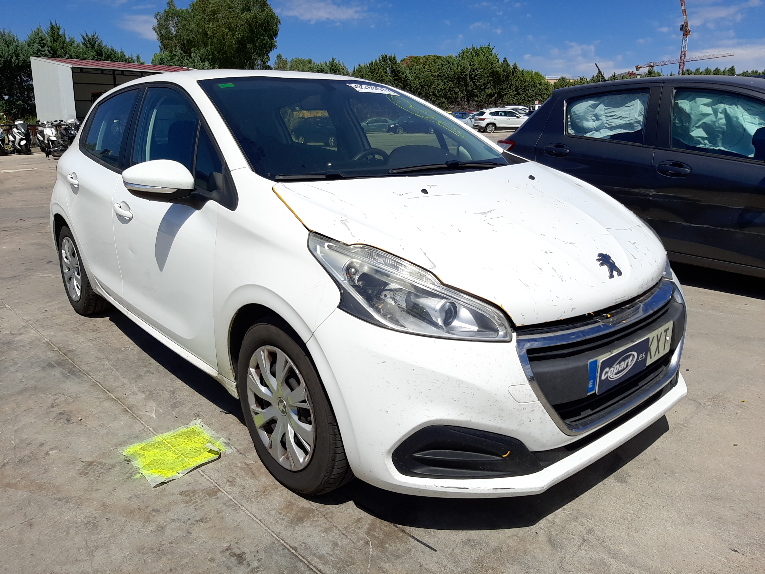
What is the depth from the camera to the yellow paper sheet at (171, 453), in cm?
219.8
